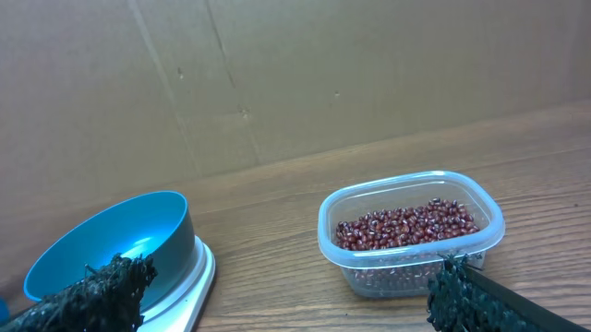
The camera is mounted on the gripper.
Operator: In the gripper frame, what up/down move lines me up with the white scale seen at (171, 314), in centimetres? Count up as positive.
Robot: -19.8
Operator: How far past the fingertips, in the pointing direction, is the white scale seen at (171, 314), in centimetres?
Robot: 14.3
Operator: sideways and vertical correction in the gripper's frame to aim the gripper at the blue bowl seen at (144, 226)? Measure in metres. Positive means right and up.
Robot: [-0.203, -0.172]
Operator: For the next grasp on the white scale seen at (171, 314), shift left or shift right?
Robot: left
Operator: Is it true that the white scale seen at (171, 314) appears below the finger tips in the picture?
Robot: yes
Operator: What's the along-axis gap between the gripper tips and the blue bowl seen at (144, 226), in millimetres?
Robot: 258
